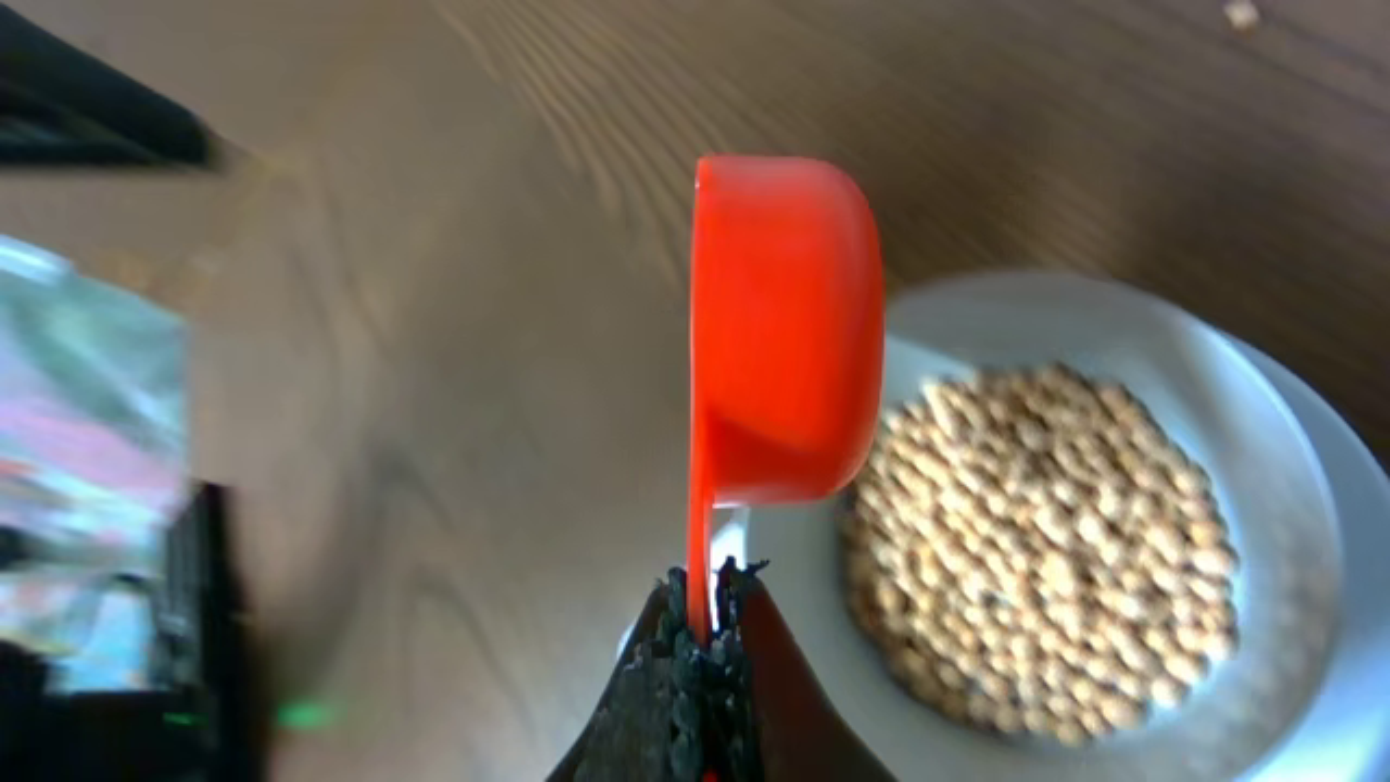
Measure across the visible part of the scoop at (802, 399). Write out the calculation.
Actual span: about 2.8 cm
Endpoints: (691, 398), (876, 401)
Apparent span = sqrt((876 - 691)^2 + (401 - 398)^2) = 185 px
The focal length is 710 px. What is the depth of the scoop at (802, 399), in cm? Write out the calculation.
Distance from the camera = focal length * actual span / apparent span = 710 * 2.8 / 185 = 10.7 cm
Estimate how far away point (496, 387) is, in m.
0.403
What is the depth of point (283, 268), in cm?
64.3
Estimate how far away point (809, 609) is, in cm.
19.0
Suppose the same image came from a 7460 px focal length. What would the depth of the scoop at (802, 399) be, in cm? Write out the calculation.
Distance from the camera = focal length * actual span / apparent span = 7460 * 2.8 / 185 = 112.9 cm
